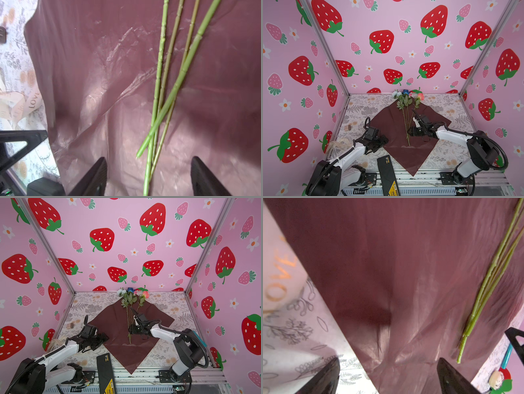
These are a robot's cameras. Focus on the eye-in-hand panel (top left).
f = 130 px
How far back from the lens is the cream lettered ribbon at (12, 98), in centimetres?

Around 38.9 centimetres.

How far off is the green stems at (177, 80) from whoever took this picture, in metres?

Around 0.136 metres.

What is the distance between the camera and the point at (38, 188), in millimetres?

Around 270 millimetres.

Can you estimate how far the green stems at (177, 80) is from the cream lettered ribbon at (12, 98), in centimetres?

Around 42.9 centimetres.

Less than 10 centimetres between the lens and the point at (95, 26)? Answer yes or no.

No.

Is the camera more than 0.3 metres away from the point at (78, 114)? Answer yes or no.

No.

